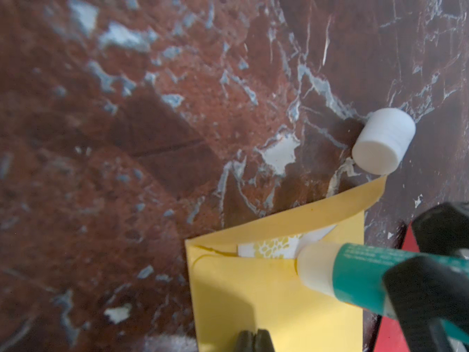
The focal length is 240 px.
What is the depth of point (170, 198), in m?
0.074
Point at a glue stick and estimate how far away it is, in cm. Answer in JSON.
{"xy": [340, 270], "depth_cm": 9.2}
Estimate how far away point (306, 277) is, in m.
0.105
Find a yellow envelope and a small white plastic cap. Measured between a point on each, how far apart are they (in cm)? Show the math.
Yellow envelope: at (249, 294), depth ≈ 9.5 cm
Small white plastic cap: at (386, 135), depth ≈ 11.3 cm
Gap across the image ≈ 9.3 cm
Depth gap = 11.3 − 9.5 = 1.8 cm
Total distance = √(gap across the image² + depth gap²) = √(9.3² + 1.8²) = 9.5 cm
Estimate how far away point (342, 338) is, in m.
0.144
